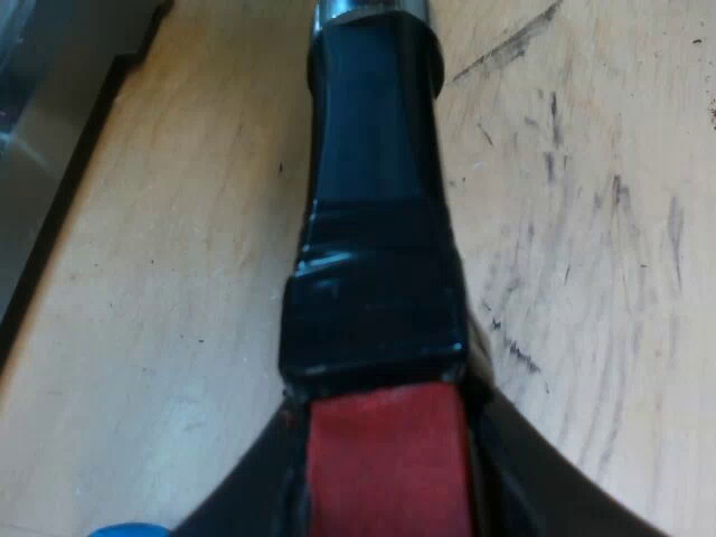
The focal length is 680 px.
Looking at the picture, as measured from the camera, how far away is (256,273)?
254mm

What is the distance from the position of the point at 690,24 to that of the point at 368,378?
0.934ft

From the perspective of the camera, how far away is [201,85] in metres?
0.290

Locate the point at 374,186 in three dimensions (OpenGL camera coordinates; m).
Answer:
(0.001, 0.015, -0.103)

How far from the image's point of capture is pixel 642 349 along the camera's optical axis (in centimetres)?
24.0

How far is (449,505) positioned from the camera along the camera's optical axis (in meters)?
0.080

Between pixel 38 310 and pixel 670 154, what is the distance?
24.9 centimetres

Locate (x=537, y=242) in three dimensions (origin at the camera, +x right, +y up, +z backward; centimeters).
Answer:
(6.5, 1.6, -25.7)

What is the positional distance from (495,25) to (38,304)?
0.722 feet

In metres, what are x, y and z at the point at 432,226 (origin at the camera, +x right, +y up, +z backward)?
(0.010, 0.009, -0.098)

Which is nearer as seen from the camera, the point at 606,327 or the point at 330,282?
the point at 330,282

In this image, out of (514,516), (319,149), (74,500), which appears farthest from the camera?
(74,500)

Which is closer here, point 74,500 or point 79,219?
point 74,500

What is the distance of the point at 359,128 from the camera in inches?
4.33

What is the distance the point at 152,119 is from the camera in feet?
0.930

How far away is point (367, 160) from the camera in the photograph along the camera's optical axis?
106 millimetres

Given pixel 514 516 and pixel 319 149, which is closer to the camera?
pixel 514 516

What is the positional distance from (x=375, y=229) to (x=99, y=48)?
204mm

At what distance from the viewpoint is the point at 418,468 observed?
0.269ft

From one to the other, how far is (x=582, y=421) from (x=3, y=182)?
20.3 centimetres

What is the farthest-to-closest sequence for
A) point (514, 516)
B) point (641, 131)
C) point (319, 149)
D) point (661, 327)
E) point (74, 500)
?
point (641, 131) > point (661, 327) > point (74, 500) > point (319, 149) > point (514, 516)

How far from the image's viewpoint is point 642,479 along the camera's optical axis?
223mm

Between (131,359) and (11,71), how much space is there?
0.340 ft
